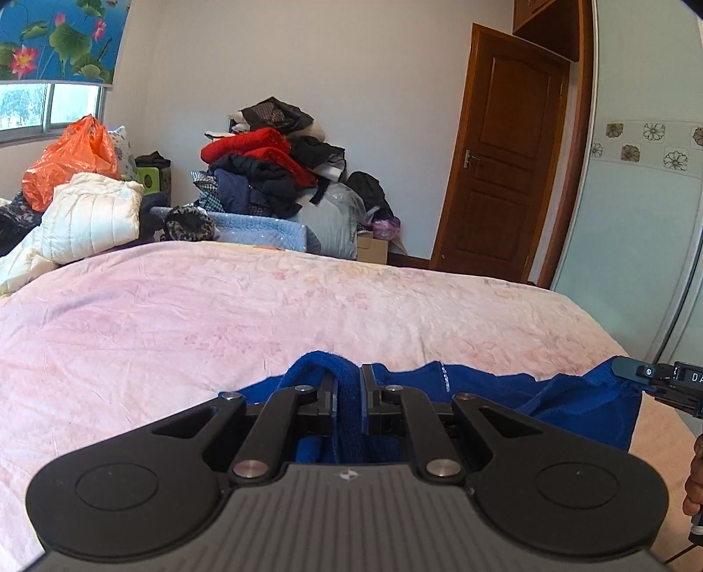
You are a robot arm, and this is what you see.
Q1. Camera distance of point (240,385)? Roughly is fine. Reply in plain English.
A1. It's about 0.4 m away.

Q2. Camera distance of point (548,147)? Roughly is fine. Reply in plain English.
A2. It's about 2.1 m away.

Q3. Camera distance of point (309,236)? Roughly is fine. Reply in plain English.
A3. It's about 1.0 m away.

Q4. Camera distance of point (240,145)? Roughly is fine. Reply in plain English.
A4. It's about 1.7 m away.

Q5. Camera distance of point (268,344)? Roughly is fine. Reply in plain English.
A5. It's about 0.4 m away.

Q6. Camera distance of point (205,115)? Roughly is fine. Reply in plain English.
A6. It's about 2.2 m away.

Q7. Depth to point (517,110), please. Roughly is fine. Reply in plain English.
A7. The depth is 2.0 m.

